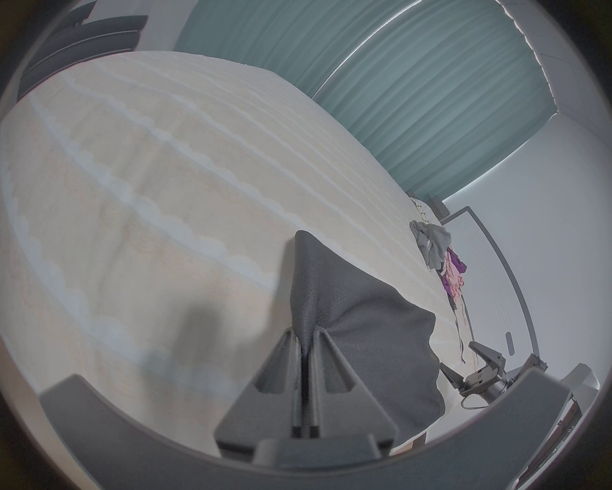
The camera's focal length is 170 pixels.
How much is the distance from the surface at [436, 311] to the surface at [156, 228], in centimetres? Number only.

58.6

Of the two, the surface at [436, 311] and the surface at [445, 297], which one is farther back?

surface at [445, 297]

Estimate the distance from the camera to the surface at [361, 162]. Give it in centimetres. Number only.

58.3

